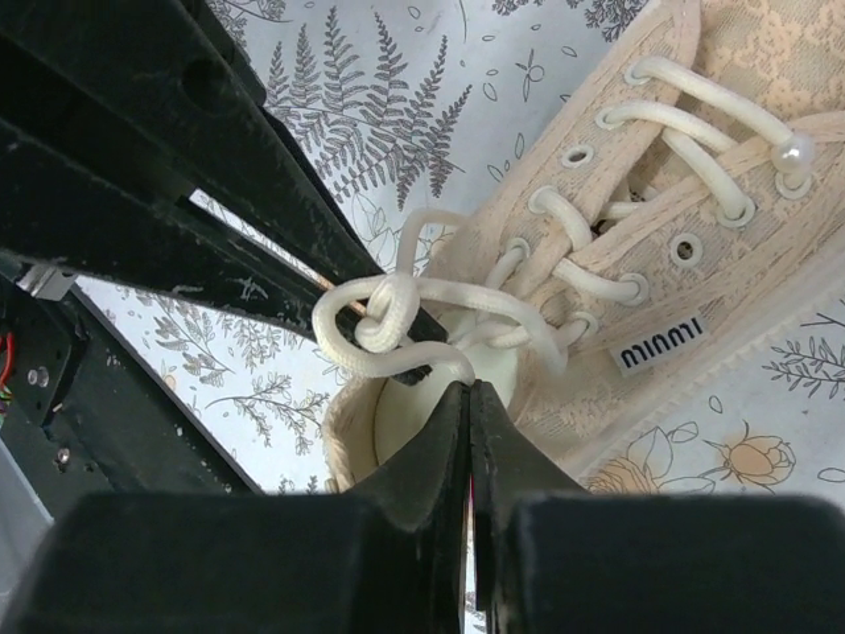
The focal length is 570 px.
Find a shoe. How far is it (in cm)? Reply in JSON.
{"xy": [774, 126], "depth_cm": 13.4}
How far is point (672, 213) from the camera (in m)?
0.141
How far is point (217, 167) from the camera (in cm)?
9.8
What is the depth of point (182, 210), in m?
0.100
